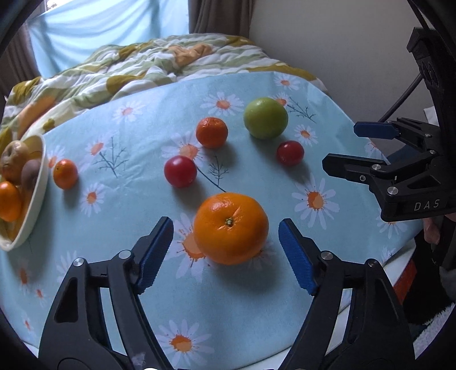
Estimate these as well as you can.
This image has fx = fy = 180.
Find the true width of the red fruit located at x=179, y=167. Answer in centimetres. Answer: Probably around 3.1 cm.
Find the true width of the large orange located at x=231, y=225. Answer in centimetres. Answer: Probably around 5.6 cm.
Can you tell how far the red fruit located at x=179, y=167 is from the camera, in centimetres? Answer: Its depth is about 15.9 cm.
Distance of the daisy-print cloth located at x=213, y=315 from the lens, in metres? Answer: Approximately 0.116 m.
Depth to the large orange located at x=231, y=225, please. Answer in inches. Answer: It's about 4.6 in away.
